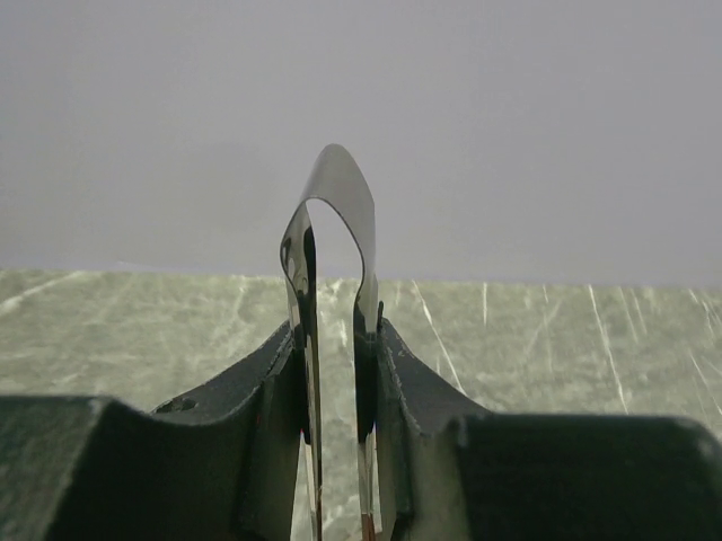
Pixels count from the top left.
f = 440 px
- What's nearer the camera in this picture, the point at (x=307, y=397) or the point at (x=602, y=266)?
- The point at (x=307, y=397), I think.
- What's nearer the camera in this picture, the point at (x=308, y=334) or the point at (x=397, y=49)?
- The point at (x=308, y=334), I think.
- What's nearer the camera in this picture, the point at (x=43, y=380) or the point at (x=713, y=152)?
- The point at (x=43, y=380), I think.
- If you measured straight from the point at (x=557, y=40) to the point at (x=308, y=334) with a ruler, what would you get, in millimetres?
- Around 333 millimetres, point to point.
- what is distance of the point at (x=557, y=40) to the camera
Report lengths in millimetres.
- Estimated at 336 millimetres.
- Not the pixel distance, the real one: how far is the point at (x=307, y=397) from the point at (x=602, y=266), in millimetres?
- About 536 millimetres.
